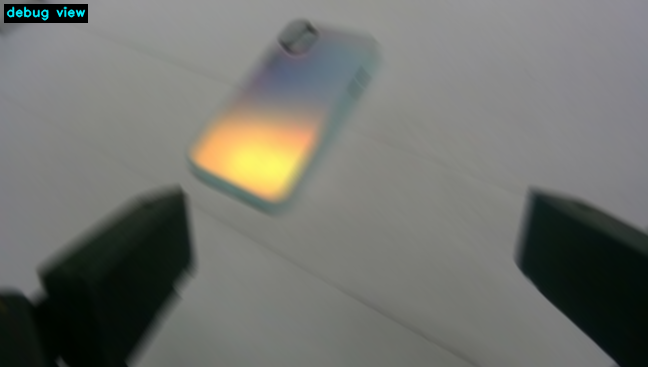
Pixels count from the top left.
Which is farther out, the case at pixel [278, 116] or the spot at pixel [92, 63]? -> spot at pixel [92, 63]
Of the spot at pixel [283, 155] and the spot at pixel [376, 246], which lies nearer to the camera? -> spot at pixel [376, 246]
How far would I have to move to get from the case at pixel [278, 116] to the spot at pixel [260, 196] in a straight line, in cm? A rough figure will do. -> 6
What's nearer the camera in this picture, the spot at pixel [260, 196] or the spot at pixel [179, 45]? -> spot at pixel [260, 196]
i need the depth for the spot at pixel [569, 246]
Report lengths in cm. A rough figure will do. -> 8
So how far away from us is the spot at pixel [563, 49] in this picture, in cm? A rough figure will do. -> 23
